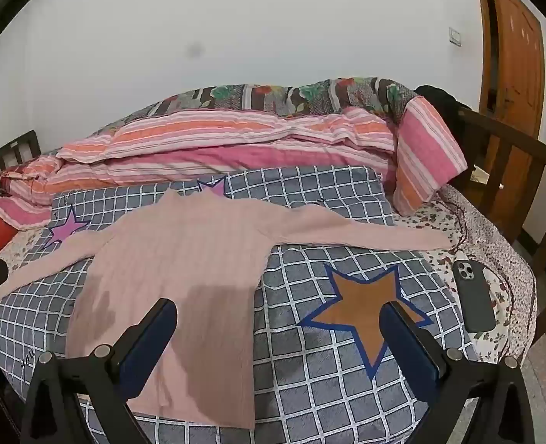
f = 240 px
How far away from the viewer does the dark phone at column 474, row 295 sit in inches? around 11.5 inches
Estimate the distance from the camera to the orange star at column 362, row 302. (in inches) around 12.2 inches
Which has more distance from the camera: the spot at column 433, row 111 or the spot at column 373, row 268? the spot at column 433, row 111
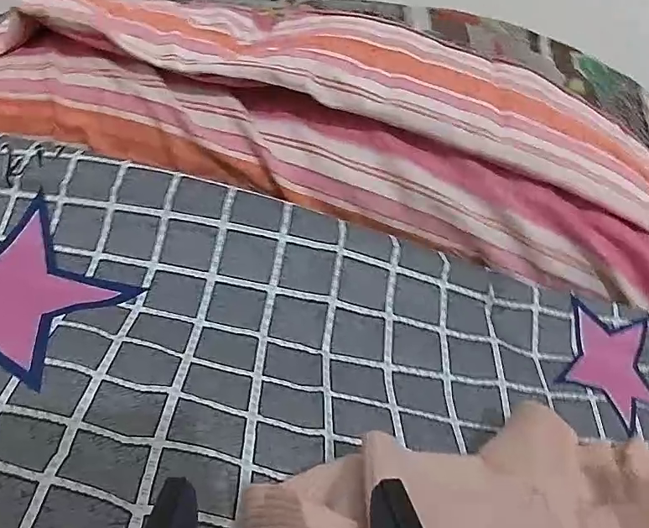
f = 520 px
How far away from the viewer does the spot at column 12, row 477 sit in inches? around 6.8 inches
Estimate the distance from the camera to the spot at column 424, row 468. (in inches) around 9.0 inches
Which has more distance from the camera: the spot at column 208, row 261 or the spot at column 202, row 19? the spot at column 202, row 19
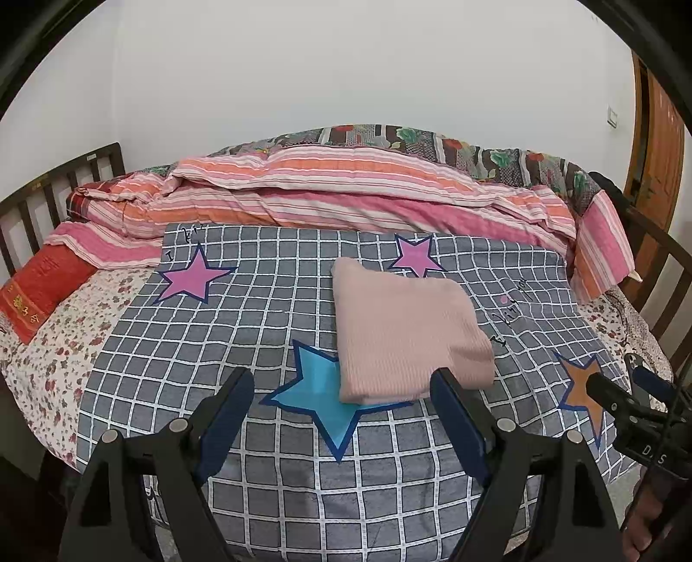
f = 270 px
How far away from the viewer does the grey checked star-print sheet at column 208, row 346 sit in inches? around 13.8 inches
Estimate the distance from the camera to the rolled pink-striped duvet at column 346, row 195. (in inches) around 21.1 inches
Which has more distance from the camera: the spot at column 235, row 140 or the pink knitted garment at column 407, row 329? the spot at column 235, row 140
